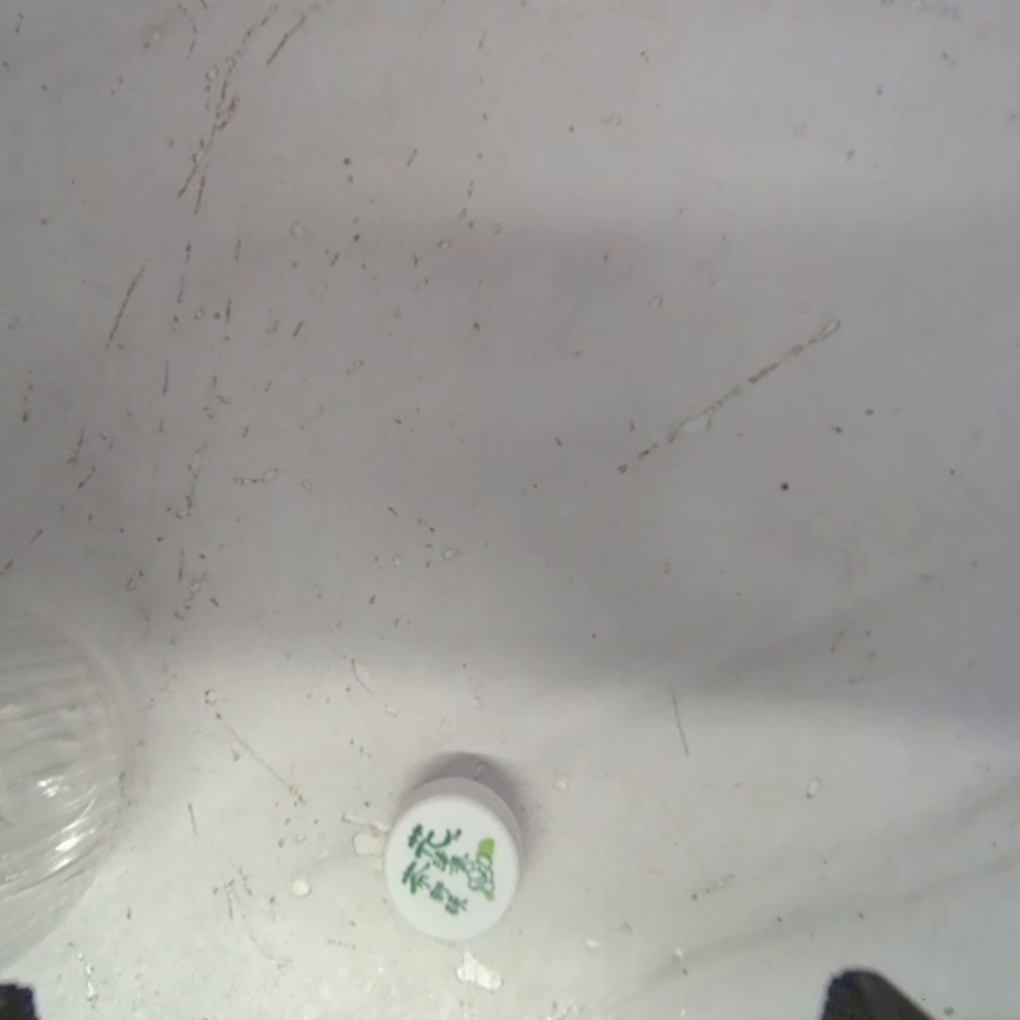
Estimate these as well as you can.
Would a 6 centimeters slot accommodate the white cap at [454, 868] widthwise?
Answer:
yes
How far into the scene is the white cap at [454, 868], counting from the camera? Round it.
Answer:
It's roughly 18 centimeters from the lens.
